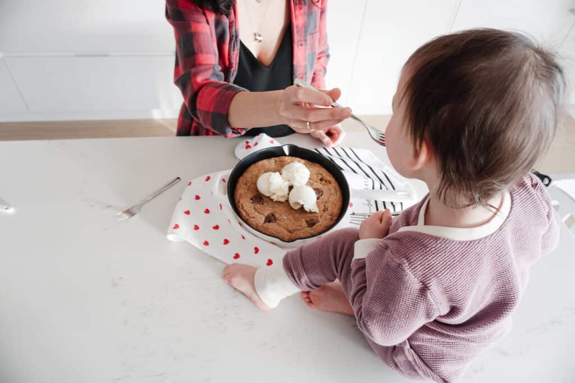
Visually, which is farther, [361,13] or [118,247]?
[361,13]

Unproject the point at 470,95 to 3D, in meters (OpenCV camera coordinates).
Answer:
(0.21, -0.11, 0.42)

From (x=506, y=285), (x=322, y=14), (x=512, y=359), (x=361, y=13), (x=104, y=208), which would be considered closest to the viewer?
(x=506, y=285)

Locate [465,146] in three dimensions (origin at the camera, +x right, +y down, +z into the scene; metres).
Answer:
(0.21, -0.05, 0.44)

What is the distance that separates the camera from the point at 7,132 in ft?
6.79

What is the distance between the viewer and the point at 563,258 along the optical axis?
0.82m

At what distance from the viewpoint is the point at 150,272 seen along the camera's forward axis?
714mm

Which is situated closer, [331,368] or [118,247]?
[331,368]

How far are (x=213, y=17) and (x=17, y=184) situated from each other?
0.62 m

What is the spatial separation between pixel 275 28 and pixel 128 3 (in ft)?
3.39

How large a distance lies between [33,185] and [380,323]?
809 millimetres

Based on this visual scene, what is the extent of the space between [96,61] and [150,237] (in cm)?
157

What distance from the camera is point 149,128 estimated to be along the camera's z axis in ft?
7.14

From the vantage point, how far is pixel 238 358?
2.03 ft

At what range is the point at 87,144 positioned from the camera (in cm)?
95

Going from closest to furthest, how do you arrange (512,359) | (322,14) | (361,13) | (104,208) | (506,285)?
1. (506,285)
2. (512,359)
3. (104,208)
4. (322,14)
5. (361,13)

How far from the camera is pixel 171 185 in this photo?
859 mm

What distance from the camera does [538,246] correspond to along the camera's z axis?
0.60 metres

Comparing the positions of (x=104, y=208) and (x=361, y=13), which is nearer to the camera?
(x=104, y=208)

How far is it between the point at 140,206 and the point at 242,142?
0.30 metres

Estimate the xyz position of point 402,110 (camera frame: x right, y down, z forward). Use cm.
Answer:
(16, -11, 51)

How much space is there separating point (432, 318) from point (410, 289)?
7 centimetres

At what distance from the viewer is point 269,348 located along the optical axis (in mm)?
633
